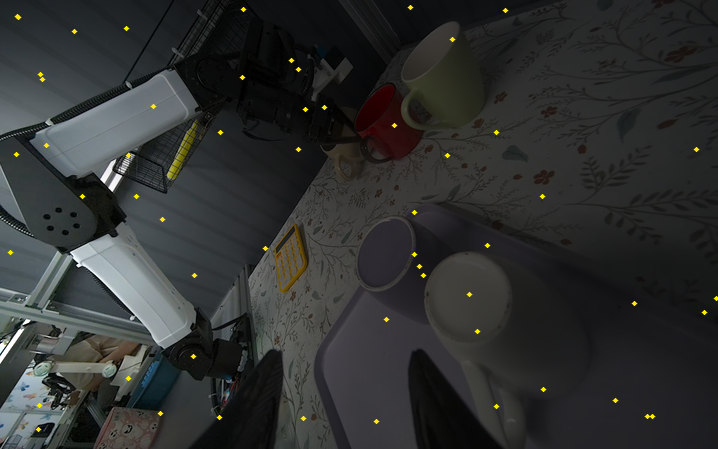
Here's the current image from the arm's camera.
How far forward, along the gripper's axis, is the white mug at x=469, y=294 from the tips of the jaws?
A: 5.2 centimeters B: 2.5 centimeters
A
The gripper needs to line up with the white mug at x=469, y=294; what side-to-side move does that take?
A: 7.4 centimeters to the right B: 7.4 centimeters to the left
A
